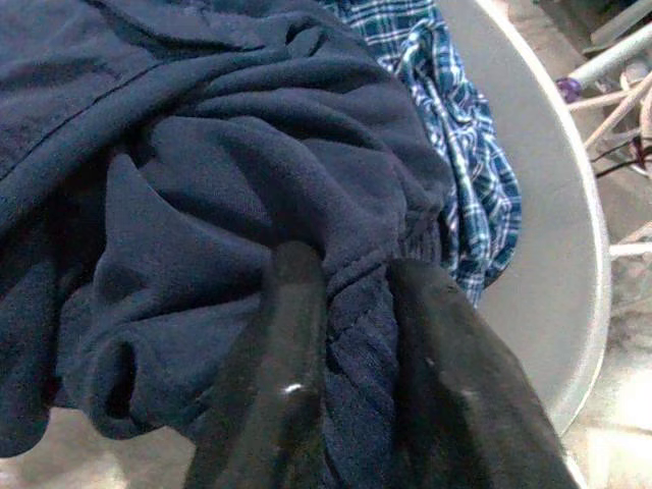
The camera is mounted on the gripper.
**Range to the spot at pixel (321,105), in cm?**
13.3 cm

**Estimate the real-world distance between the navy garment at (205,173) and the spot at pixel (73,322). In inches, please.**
2.4 in

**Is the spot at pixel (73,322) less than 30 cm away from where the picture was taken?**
yep

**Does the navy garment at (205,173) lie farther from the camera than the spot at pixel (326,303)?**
yep

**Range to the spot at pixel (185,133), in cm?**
12.0 cm

